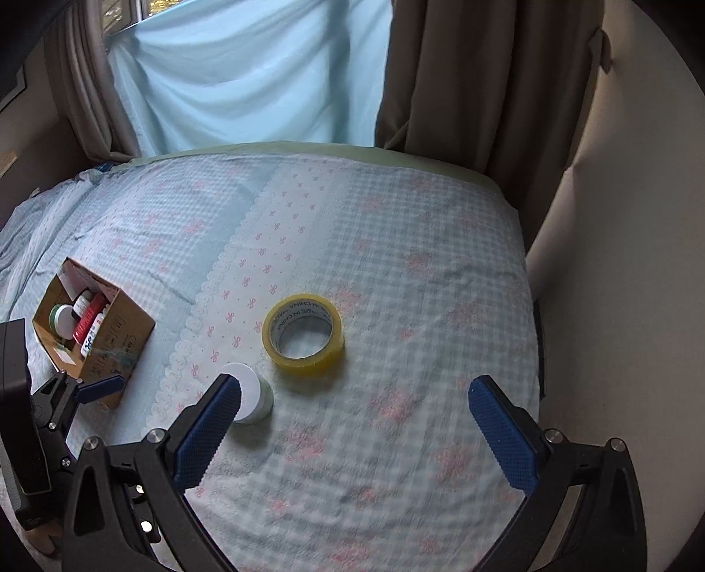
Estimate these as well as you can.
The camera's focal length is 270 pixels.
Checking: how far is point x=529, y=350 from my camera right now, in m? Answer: I'd estimate 0.328 m.
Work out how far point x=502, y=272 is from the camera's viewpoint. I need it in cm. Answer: Roughly 39.1 cm.
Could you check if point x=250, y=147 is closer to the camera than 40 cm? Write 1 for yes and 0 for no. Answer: 0
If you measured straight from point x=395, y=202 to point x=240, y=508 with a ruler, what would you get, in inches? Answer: ~20.8 in
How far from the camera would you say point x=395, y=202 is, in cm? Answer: I'd estimate 46.6 cm.
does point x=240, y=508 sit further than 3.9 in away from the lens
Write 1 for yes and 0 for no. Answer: 1
